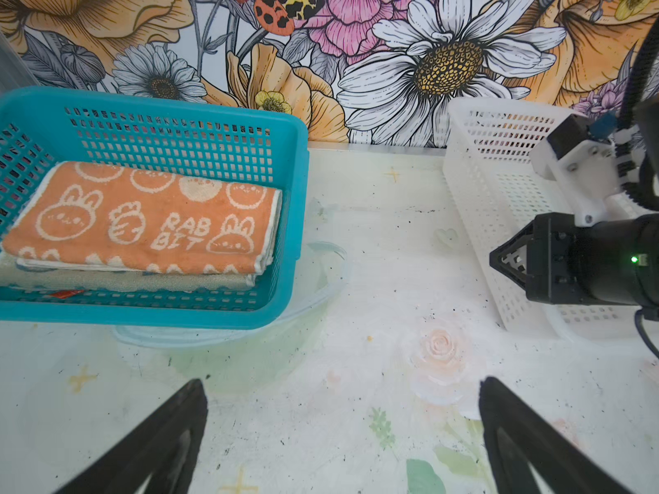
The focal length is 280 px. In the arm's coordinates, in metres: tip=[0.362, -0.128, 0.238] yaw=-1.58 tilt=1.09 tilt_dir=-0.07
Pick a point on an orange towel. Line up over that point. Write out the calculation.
Orange towel: pixel (108, 217)
Where the gripper would land: (314, 434)
Gap right in the image: about -0.246 m
Gap up in the image: about 0.192 m
Image right, in the arm's axes = (cos(yaw), sin(yaw)) = (cos(-1.58), sin(-1.58)) = (-0.009, -1.000)
Image up, in the arm's axes = (-sin(yaw), cos(yaw)) = (1.000, -0.009)
Move = gap right * image right + gap up * image up = -0.246 * (-0.009, -1.000) + 0.192 * (1.000, -0.009) = (0.194, 0.244) m
Target = tip + move = (0.362, -0.128) + (0.194, 0.244) = (0.556, 0.116) m
Length of the move = sqrt(0.194^2 + 0.244^2) = 0.312 m
Already lined up (within 0.02 m)? 0.312 >= 0.02, so no
